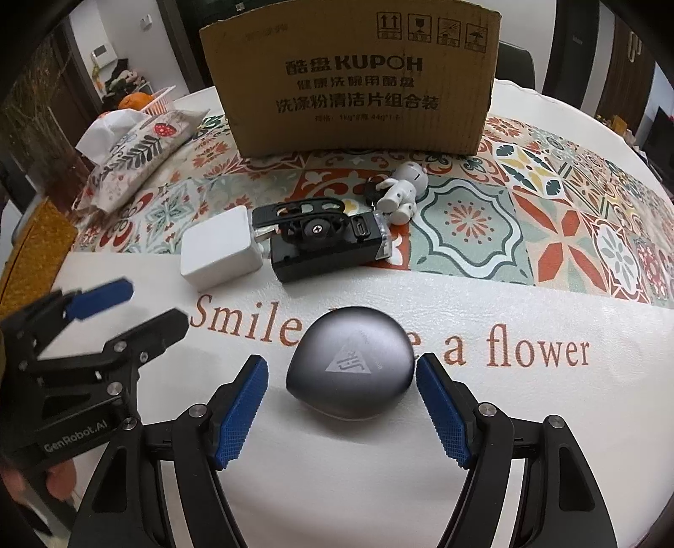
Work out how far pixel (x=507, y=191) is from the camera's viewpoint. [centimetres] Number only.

17.9

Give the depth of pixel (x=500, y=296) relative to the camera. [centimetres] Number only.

13.8

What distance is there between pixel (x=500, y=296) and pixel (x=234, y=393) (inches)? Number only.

5.9

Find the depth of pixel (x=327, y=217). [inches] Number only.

5.3

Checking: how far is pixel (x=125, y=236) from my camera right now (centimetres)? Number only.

21.0

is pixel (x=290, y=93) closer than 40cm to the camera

yes

